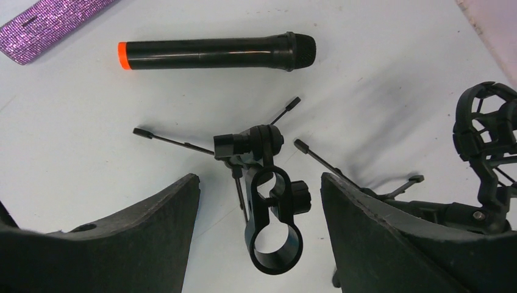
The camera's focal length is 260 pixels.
Relative to the jaws, the side-to-side position of the purple glitter microphone at (x=52, y=18) is twenty-three centimetres to the left.
Relative to the camera, the purple glitter microphone at (x=52, y=18) sits at a depth of twenty-nine centimetres.
